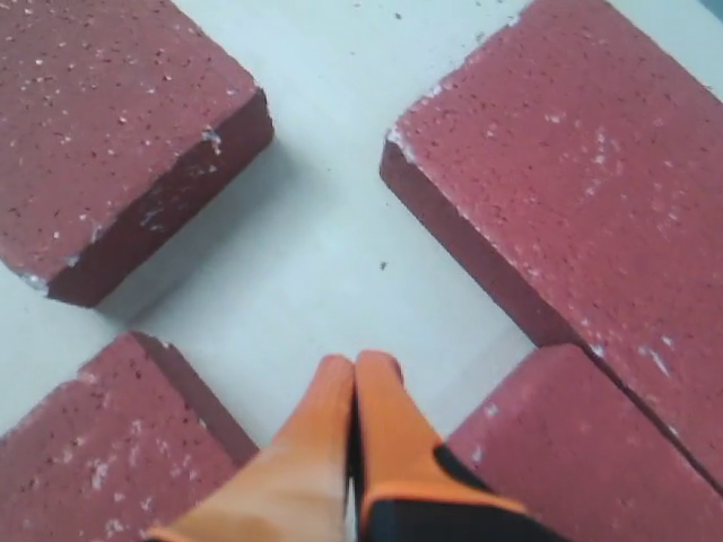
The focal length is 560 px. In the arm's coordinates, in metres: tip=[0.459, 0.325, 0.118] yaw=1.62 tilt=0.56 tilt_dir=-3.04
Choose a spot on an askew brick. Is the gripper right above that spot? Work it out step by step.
Askew brick: at (131, 117)
Spot straight below the gripper: (361, 380)
Offset right in the picture ≈ -0.089 m
Offset up in the picture ≈ 0.098 m
Picture right, in the arm's axes = (cos(yaw), sin(yaw)) = (cos(1.62), sin(1.62)) = (-0.049, 0.999)
Picture up, in the arm's axes = (-sin(yaw), cos(yaw)) = (-0.999, -0.049)
Move = offset right * picture right + offset up * picture up = -0.089 * (-0.049, 0.999) + 0.098 * (-0.999, -0.049) = (-0.094, -0.094) m
New position = tip + move = (0.459, 0.325) + (-0.094, -0.094) = (0.365, 0.231) m
Distance to move = sqrt((-0.094)^2 + (-0.094)^2) = 0.133 m
Lined up (within 0.02 m)? 0.133 >= 0.02, so no
